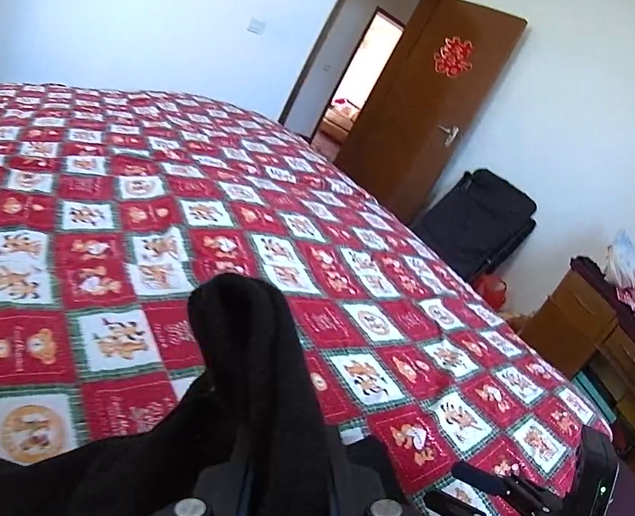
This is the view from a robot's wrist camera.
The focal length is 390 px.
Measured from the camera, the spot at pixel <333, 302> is 1.8 feet away.
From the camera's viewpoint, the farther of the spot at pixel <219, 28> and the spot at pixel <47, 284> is the spot at pixel <219, 28>.
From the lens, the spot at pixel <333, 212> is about 3.0 feet away.
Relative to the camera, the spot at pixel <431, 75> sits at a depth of 8.6 feet.
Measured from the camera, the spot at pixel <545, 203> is 6.9 feet away.
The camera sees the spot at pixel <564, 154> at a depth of 6.6 feet.
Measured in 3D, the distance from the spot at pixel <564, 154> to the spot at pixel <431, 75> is 3.7 feet.
